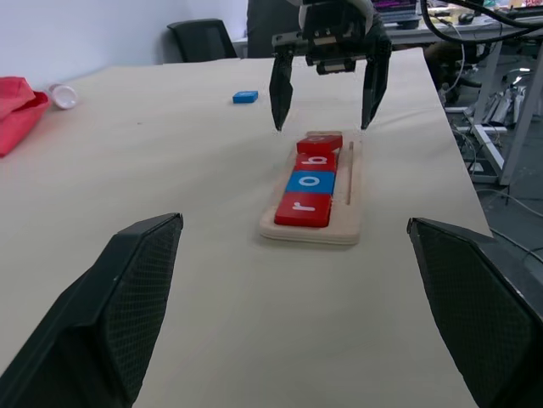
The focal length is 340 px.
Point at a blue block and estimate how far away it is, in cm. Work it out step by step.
Pixel: (304, 182)
Edges: (289, 180), (334, 183)
Apparent size = sqrt((334 - 289)**2 + (183 - 180)**2) = 45 px
Physical size ~ 3.1 cm
Distance = focal length * physical size / apparent size = 340 * 3.1 / 45 = 23.4 cm
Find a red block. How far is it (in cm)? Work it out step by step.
Pixel: (300, 208)
Edges: (278, 208), (329, 211)
Apparent size = sqrt((329 - 278)**2 + (211 - 208)**2) = 51 px
Physical size ~ 3.1 cm
Distance = focal length * physical size / apparent size = 340 * 3.1 / 51 = 20.7 cm
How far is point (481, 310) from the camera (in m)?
0.068
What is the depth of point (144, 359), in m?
0.073
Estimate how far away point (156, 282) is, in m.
0.079
